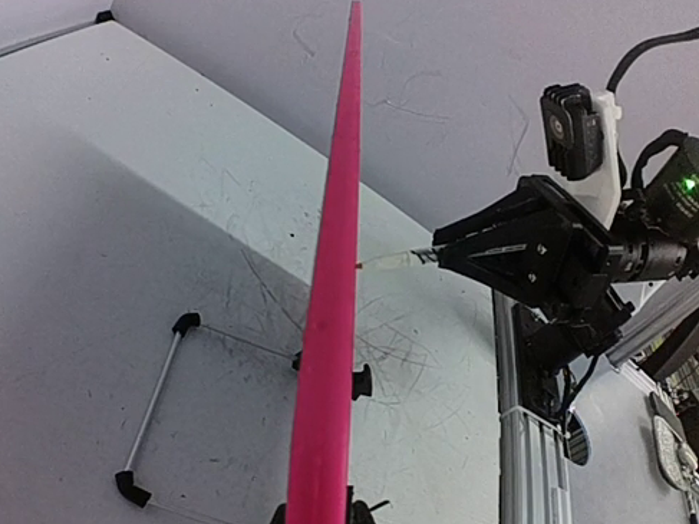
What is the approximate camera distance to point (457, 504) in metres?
0.40

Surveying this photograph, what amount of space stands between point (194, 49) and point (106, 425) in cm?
58.0

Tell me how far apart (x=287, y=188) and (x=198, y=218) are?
149 millimetres

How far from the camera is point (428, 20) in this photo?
59.3 cm

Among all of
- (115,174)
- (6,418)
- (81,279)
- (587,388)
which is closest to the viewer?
(6,418)

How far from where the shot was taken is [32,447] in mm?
233

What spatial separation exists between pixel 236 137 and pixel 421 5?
11.83 inches

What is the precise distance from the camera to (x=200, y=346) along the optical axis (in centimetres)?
35.9

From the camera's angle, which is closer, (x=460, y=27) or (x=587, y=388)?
(x=460, y=27)

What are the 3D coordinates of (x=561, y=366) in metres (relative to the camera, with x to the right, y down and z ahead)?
(0.285, 0.138, 0.602)

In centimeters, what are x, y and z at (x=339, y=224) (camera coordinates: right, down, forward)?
(-0.2, -0.6, 8.3)

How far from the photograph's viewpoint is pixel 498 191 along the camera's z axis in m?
0.70

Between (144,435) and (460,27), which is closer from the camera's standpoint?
(144,435)

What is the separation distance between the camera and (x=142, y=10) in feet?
2.09

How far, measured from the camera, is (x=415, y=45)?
61.4 cm

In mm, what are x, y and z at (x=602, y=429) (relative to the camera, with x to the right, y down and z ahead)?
(384, 251, 644)

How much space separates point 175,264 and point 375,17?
430mm

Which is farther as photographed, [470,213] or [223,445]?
[470,213]

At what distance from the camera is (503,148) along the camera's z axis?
66.8 centimetres

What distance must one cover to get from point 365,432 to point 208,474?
0.15 meters

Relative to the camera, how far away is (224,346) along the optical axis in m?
0.37

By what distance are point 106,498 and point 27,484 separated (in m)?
0.05

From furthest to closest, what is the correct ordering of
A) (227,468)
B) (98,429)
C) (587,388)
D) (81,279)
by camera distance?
(587,388) > (81,279) > (227,468) > (98,429)
